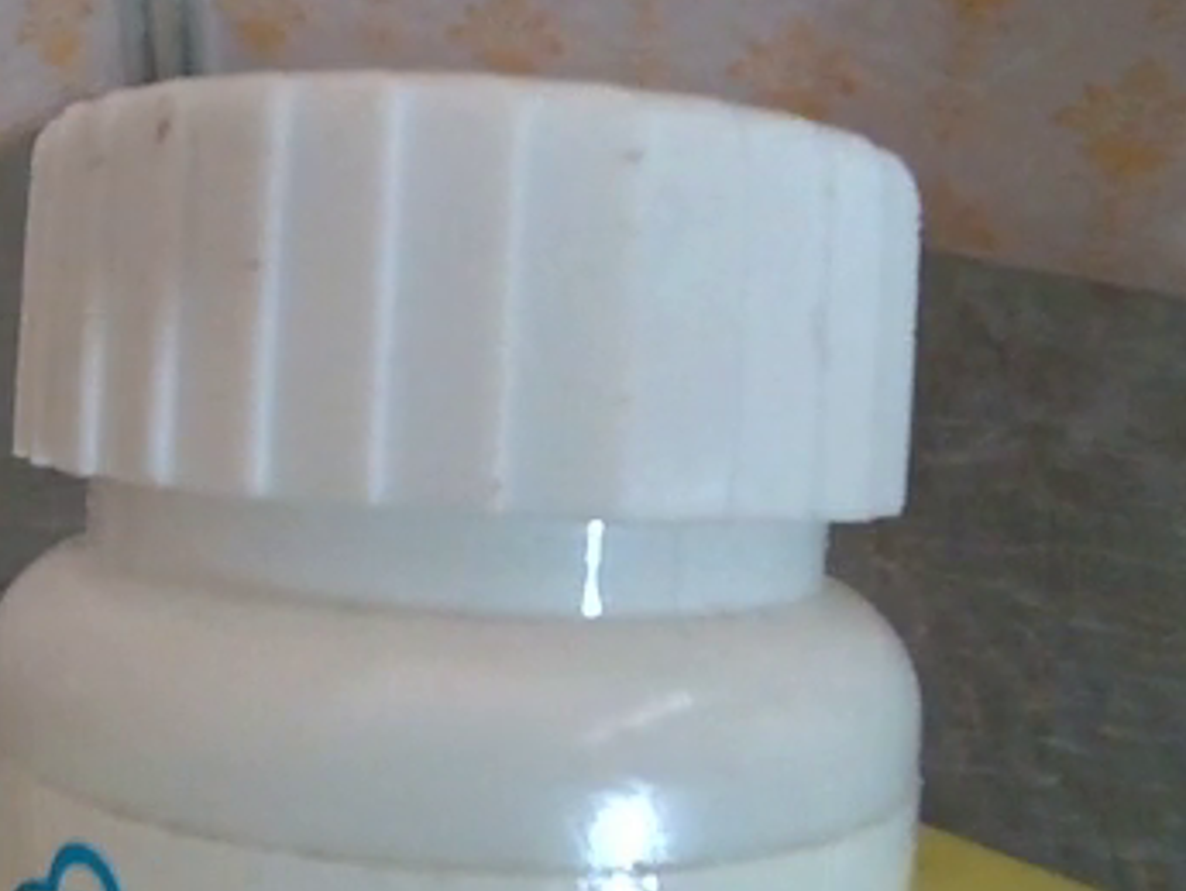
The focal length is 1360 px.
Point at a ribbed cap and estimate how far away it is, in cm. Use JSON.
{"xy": [472, 318], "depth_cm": 5.2}
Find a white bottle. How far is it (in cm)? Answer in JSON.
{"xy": [455, 748], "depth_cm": 5.2}
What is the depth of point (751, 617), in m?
0.059
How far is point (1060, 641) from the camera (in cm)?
34.1
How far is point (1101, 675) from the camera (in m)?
0.330
